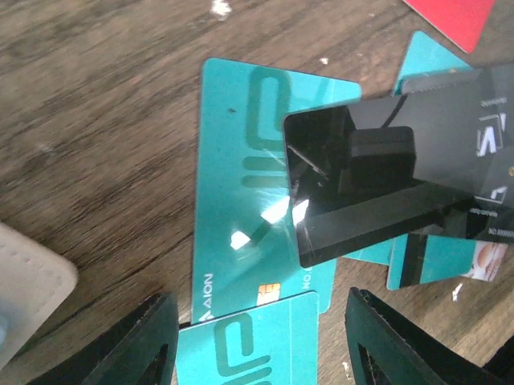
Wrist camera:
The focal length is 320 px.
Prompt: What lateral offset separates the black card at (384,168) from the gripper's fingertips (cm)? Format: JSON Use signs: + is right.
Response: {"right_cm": 4.5}

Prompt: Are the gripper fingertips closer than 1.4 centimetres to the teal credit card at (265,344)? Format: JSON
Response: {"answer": false}

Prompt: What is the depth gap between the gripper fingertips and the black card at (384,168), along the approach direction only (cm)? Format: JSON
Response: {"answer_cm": 3.7}

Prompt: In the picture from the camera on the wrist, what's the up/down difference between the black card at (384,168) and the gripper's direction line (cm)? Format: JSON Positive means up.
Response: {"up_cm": 3.2}

